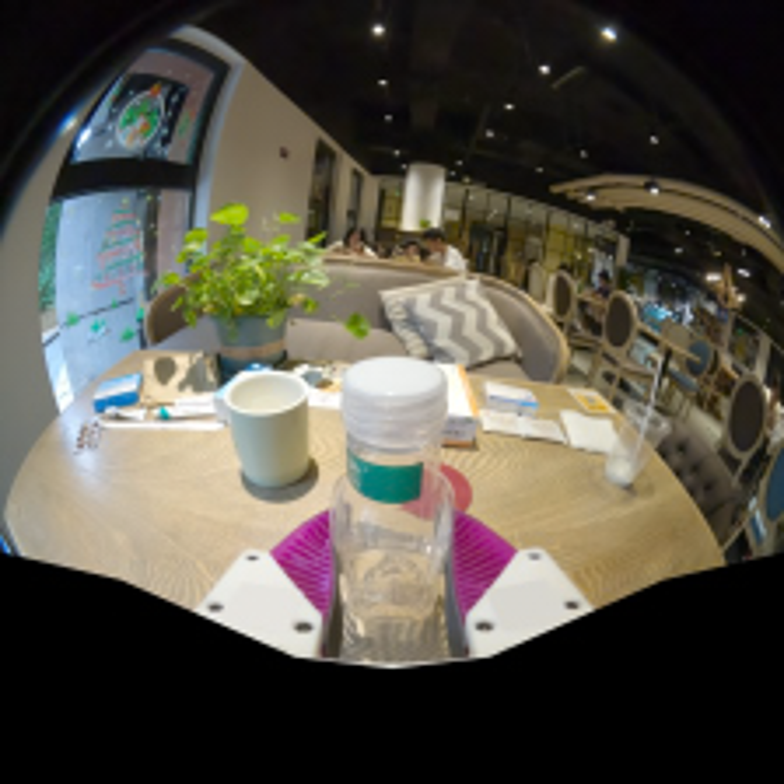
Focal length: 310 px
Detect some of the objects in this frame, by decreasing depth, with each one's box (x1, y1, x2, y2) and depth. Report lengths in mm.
- wooden chair: [528, 262, 546, 304]; 3428 mm
- wooden chair: [553, 270, 602, 378]; 2449 mm
- wooden chair: [588, 290, 654, 399]; 1863 mm
- gray upholstered sofa: [147, 259, 570, 382]; 1398 mm
- gray chevron pillow: [406, 280, 518, 368]; 1200 mm
- wooden chair: [144, 287, 186, 346]; 1049 mm
- blue and white box: [486, 382, 539, 416]; 491 mm
- white paper napkin: [560, 410, 616, 455]; 452 mm
- green potted plant: [154, 203, 371, 374]; 392 mm
- white ceramic mug: [228, 371, 308, 486]; 328 mm
- clear plastic cup: [606, 402, 672, 486]; 310 mm

